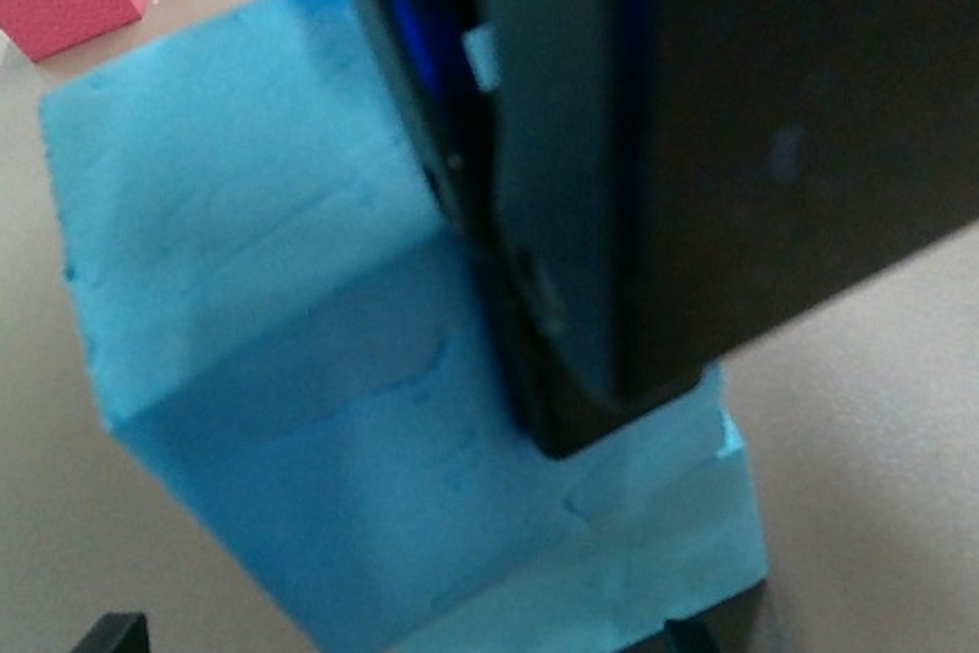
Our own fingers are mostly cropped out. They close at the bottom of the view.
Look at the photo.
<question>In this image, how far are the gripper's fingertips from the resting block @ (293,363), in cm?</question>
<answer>9.8cm.</answer>
